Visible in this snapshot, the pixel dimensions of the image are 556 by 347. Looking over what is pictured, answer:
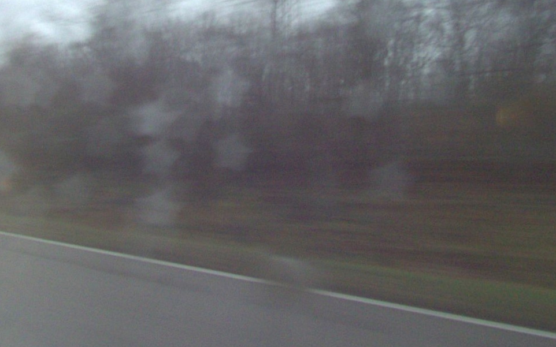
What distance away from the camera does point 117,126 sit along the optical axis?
13383mm

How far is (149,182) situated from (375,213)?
549 cm

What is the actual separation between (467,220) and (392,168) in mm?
1756

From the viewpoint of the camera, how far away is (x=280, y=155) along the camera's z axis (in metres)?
11.8

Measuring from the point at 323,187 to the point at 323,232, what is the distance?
1072 millimetres

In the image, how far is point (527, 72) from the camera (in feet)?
29.3

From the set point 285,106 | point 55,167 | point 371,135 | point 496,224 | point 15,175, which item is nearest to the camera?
point 496,224

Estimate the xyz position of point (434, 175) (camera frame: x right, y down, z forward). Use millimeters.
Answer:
(2410, 17, 9548)

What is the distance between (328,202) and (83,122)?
7.71 meters

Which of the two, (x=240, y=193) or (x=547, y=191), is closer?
(x=547, y=191)

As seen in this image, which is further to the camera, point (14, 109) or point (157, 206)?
point (14, 109)

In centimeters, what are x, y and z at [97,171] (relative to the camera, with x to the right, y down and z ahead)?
(-454, -3, 1407)

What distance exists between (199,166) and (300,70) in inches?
121

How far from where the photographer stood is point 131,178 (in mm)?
13184

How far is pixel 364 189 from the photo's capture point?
9.80m

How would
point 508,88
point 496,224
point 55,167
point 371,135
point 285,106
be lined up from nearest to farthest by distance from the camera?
1. point 496,224
2. point 508,88
3. point 371,135
4. point 285,106
5. point 55,167

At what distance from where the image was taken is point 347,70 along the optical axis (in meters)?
10.2

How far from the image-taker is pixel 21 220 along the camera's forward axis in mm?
11430

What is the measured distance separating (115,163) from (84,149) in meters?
1.28

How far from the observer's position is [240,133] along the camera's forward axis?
14.0m

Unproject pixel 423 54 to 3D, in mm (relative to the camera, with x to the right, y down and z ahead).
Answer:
(2392, -1933, 9970)

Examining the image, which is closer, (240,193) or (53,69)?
(240,193)

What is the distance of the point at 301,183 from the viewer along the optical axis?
10437 mm
